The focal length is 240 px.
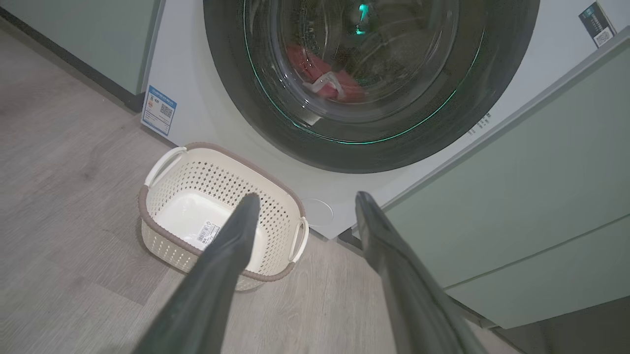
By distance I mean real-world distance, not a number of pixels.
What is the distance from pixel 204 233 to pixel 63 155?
34.7cm

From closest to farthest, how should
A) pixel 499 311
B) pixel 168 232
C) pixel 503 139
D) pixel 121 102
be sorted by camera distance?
pixel 168 232 < pixel 503 139 < pixel 121 102 < pixel 499 311

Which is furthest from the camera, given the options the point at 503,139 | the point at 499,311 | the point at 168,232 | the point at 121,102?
the point at 499,311

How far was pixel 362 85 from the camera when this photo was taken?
20.69 inches

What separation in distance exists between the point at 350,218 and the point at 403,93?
1.181ft

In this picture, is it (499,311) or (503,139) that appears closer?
(503,139)

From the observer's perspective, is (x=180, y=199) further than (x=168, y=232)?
Yes

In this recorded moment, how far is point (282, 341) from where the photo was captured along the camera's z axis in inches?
21.39

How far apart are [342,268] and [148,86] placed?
732 mm

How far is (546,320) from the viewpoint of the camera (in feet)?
3.049

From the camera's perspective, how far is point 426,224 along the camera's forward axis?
0.677 metres

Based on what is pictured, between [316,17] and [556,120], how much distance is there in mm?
505

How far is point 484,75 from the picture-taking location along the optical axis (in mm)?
382

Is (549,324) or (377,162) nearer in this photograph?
(377,162)

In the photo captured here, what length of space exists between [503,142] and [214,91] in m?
0.624

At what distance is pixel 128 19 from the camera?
0.469m

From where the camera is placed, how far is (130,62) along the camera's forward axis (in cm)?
52.8

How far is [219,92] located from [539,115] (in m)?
0.646

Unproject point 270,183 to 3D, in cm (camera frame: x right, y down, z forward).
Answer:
(-11.2, -0.9, 60.2)

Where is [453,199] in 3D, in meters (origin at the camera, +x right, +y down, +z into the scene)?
(0.349, 0.032, 0.608)

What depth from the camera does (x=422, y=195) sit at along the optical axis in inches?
24.25

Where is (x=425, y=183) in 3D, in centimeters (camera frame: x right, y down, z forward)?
(27.6, -0.8, 60.6)

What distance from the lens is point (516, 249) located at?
0.691 m
